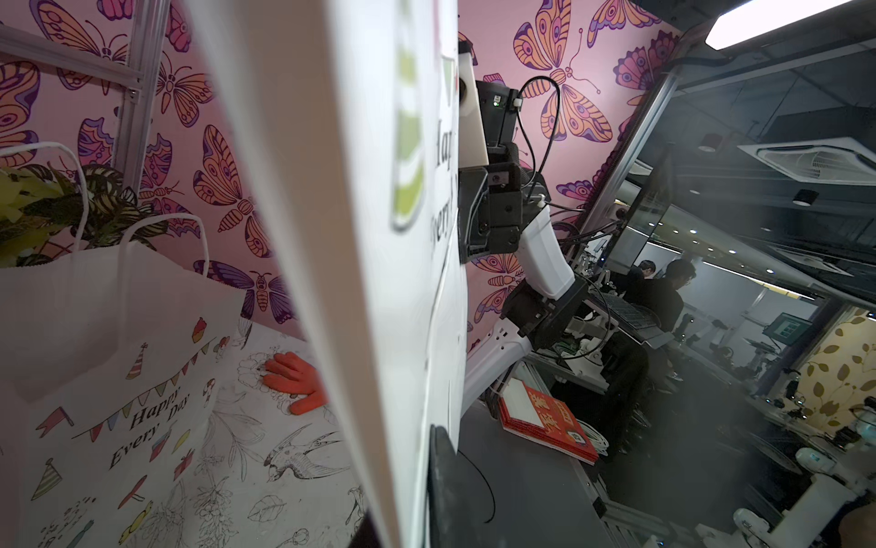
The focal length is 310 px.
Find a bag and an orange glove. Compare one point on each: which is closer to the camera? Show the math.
Bag: at (117, 326), depth ≈ 35.5 cm
Orange glove: at (296, 379), depth ≈ 63.0 cm
Compare the depths: 35.5 < 63.0
Answer: bag
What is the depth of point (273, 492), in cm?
44.6
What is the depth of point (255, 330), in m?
0.717
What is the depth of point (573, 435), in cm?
80.6
